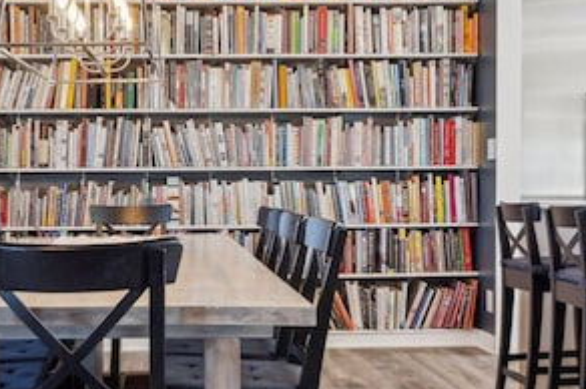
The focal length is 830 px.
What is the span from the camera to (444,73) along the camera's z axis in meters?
5.45

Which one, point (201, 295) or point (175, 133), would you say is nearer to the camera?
point (201, 295)

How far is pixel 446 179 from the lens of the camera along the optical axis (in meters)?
5.51

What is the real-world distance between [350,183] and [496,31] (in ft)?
4.18

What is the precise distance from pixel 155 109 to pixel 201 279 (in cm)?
305

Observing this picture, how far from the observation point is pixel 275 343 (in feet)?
9.50

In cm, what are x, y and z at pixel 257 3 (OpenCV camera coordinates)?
(-23, -121, 522)

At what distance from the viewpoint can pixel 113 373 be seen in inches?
134

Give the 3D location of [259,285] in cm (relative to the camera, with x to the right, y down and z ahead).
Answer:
(-9, 24, 221)

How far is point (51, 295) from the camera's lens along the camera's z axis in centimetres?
200

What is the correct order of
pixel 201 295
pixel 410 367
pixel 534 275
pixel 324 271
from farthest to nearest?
pixel 410 367 → pixel 534 275 → pixel 324 271 → pixel 201 295

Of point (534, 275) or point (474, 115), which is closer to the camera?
point (534, 275)

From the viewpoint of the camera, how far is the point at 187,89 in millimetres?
5209

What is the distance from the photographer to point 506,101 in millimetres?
5194

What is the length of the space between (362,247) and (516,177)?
3.34 ft

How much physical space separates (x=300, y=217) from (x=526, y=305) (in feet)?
6.30

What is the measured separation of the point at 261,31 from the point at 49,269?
151 inches

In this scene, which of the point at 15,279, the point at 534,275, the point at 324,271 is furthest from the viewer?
the point at 534,275

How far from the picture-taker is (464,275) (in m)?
5.54

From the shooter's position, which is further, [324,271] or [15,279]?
[324,271]

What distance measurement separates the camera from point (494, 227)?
17.1ft

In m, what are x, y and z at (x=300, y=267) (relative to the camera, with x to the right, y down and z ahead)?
(0.02, 0.26, 2.95)

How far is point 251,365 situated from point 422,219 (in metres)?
3.15
